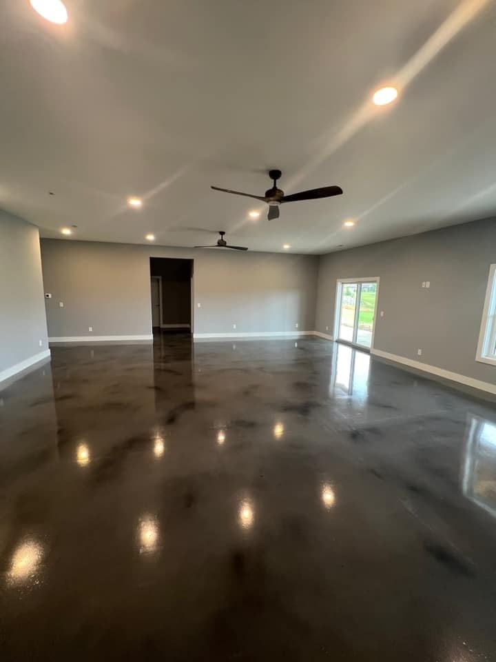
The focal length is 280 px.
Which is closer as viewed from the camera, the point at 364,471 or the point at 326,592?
the point at 326,592

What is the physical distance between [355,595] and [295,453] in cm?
134

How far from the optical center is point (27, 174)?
3.24 metres

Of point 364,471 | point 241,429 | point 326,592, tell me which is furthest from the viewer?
point 241,429

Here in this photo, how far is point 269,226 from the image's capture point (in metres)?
5.56

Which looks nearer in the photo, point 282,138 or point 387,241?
point 282,138

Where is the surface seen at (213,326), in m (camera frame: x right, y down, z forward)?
(-1.12, -0.14, 9.00)

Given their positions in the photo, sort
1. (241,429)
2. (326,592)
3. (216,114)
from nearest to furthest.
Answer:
1. (326,592)
2. (216,114)
3. (241,429)

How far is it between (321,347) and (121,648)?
7361 mm

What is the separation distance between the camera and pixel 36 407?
12.3 ft

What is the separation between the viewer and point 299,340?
29.6ft

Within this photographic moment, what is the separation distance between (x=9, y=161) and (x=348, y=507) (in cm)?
455

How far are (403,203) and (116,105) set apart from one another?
3795 mm

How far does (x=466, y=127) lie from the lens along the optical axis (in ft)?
7.14

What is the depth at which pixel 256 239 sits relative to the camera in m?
7.02

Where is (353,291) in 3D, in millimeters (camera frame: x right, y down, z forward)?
(3129, -1180, 8328)

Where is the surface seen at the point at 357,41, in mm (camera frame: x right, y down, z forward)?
(578, -1521, 1472)

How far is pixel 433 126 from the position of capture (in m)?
2.17

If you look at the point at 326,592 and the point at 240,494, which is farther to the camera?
the point at 240,494

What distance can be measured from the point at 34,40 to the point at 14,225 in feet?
15.6

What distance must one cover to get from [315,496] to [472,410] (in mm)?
3129

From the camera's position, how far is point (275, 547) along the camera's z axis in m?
1.81

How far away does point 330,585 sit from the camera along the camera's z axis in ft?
5.19
